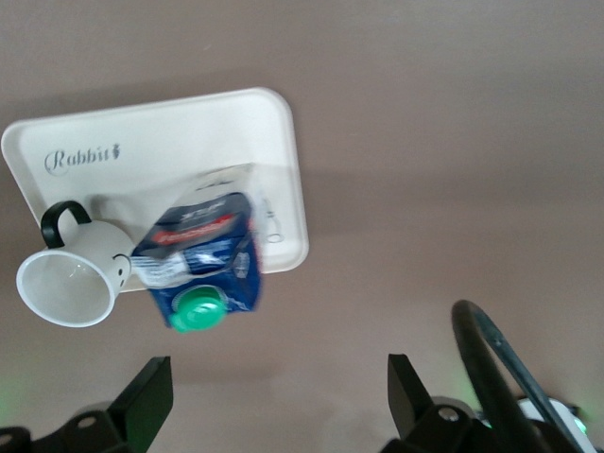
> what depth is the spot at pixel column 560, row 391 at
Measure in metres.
0.612 m
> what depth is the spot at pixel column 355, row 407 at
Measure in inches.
23.8 in
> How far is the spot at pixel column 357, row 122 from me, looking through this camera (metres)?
0.401 m
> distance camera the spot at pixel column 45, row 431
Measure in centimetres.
59.7 cm
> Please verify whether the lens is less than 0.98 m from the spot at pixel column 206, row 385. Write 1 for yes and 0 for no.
1
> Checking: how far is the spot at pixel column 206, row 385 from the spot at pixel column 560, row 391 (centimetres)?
59.1 cm
